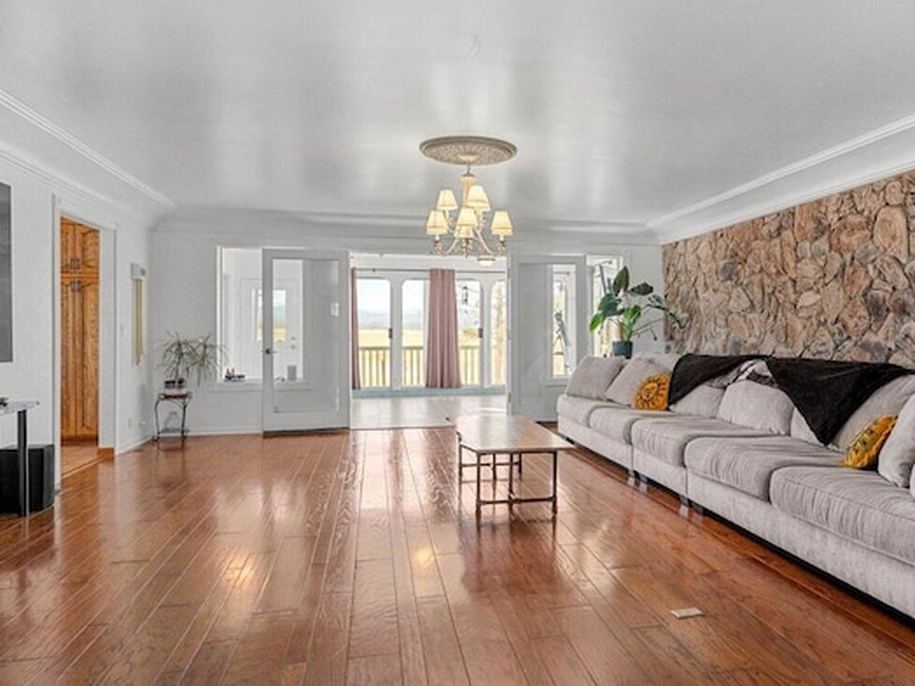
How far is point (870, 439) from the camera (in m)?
3.712
